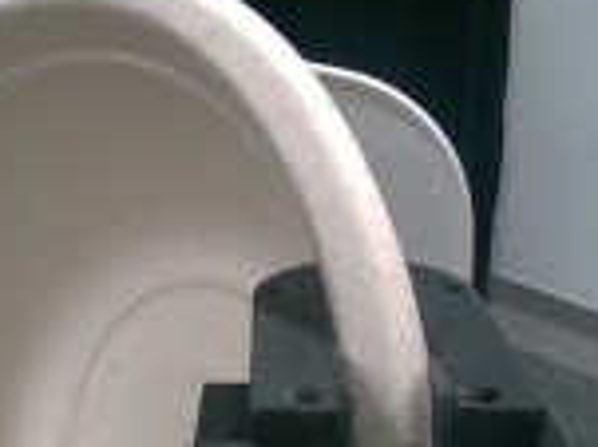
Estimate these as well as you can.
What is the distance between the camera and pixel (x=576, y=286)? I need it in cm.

About 194 centimetres.

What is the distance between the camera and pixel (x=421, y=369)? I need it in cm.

About 8 centimetres.

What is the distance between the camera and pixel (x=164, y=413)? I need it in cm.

About 18 centimetres.

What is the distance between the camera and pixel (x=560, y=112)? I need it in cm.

About 184 centimetres.

